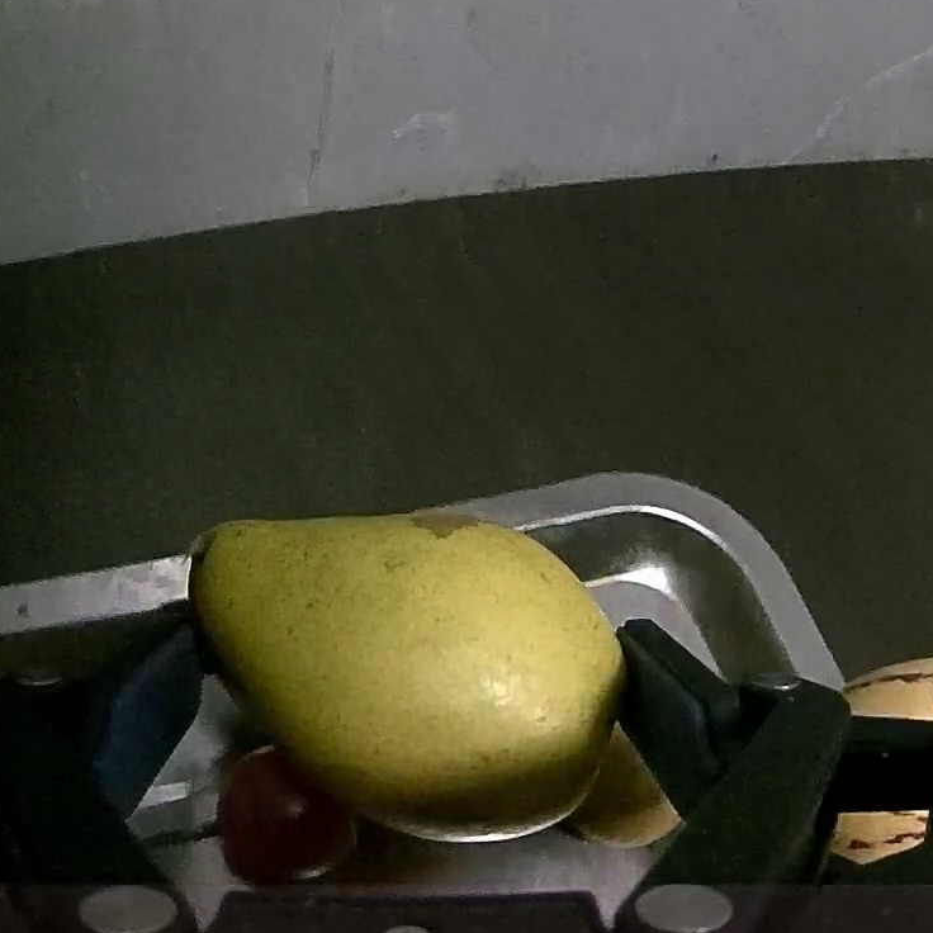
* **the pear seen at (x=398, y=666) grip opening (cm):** 5.8
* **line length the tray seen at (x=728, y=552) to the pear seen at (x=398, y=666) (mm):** 119
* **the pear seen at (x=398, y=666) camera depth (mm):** 130
